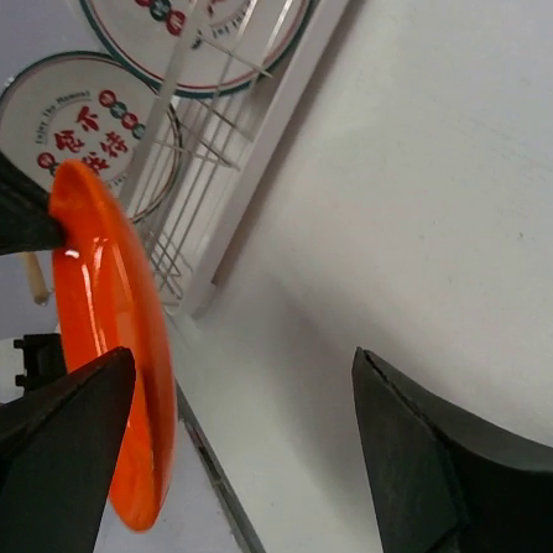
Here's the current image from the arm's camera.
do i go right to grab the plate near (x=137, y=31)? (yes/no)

no

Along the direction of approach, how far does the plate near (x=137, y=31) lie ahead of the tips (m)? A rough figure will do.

0.32 m

